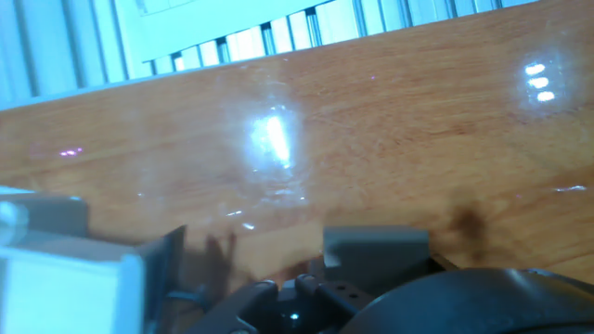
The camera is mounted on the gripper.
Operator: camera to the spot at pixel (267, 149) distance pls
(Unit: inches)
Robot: 15.9 in
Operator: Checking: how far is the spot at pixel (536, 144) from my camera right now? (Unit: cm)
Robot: 40.9 cm
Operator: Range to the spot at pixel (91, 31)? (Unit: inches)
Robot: 15.9 in
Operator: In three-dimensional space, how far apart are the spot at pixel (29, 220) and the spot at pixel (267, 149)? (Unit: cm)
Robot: 20.0 cm
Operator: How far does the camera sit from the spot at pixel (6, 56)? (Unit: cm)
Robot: 40.4 cm
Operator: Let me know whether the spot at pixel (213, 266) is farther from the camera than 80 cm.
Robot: No
